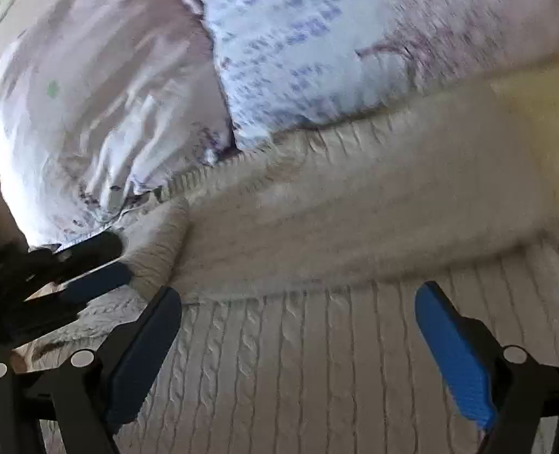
**Question:** Judging from the image, how far is the pillows at pixel (299, 23) from pixel (50, 145) in cm? Write "not visible" for anything that's not in the picture.
**Answer:** approx. 35.7 centimeters

**Question:** Pixel (138, 68) is how far from the camera in cm?
**Answer:** approx. 34.1 centimeters

**Question:** I'd like the distance from the camera to pixel (374, 261). [cm]
**Answer:** approx. 18.3 centimeters

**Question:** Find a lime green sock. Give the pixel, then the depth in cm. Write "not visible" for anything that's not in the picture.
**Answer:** not visible

